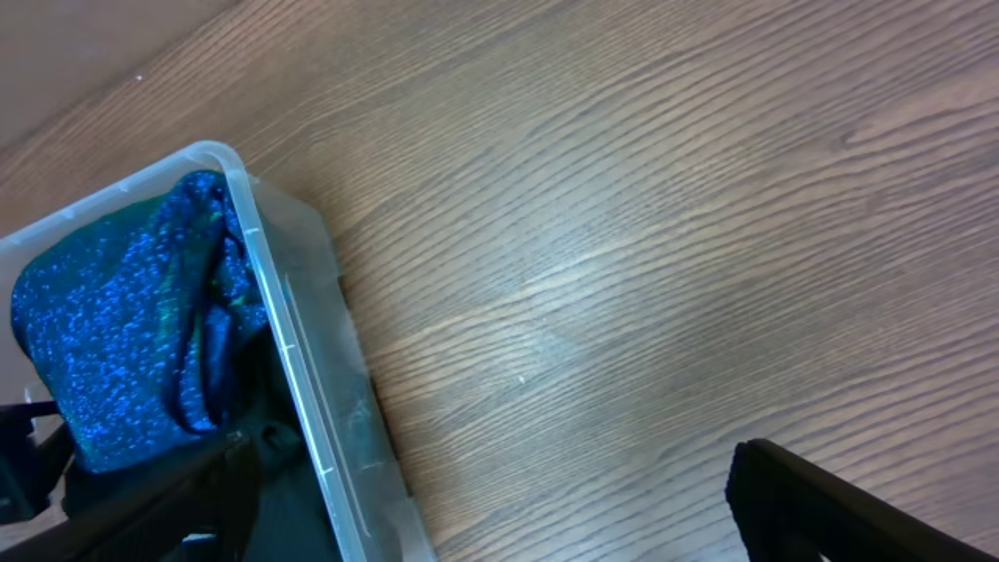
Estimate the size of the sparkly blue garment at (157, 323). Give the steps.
Actual span: about 15.2 cm
Edge pixels: (44, 380), (252, 276)
Span in pixels = sqrt((252 - 44)^2 + (380 - 276)^2) = 233 px
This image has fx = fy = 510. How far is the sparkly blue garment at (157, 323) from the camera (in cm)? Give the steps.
Distance = focal length * actual span / span in pixels = 510 * 15.2 / 233 = 33.3 cm
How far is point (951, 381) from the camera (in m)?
0.356
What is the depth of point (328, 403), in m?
0.348
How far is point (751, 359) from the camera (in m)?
0.385
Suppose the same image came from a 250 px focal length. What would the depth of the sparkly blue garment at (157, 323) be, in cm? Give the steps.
Distance = focal length * actual span / span in pixels = 250 * 15.2 / 233 = 16.3 cm
